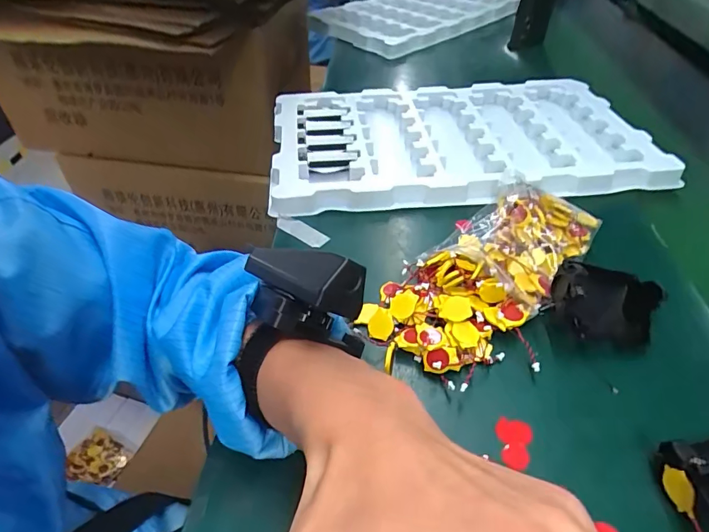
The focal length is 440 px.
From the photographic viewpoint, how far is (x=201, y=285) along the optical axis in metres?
0.266

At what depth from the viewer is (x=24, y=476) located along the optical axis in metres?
0.274

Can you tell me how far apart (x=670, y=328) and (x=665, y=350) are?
0.017 metres

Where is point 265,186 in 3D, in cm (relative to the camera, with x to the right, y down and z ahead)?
(-17.1, -15.3, 85.4)

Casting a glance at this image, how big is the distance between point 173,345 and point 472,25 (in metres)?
0.813

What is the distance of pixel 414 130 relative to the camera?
1.774ft

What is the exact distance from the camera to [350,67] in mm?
892

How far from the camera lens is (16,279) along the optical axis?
229 millimetres

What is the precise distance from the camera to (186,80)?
76.3 centimetres

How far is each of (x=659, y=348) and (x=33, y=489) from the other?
43.2 cm

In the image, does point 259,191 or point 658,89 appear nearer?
point 259,191

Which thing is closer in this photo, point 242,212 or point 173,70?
point 173,70

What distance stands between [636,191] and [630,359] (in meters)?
0.218

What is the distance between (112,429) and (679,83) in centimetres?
150.4

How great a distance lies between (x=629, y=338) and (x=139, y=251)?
35.2 centimetres

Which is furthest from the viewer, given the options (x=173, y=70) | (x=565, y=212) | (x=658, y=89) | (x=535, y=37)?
(x=658, y=89)

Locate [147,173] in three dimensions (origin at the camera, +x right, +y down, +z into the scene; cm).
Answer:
(-41.2, -18.4, 88.3)

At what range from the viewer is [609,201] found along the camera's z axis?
456 millimetres

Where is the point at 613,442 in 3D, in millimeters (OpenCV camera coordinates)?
(163, 110, 279)

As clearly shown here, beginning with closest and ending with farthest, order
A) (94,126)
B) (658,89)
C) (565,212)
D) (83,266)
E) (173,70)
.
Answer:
(83,266)
(565,212)
(173,70)
(94,126)
(658,89)

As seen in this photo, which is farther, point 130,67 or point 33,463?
point 130,67

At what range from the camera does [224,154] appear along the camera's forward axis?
33.34 inches

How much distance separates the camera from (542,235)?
0.388 m
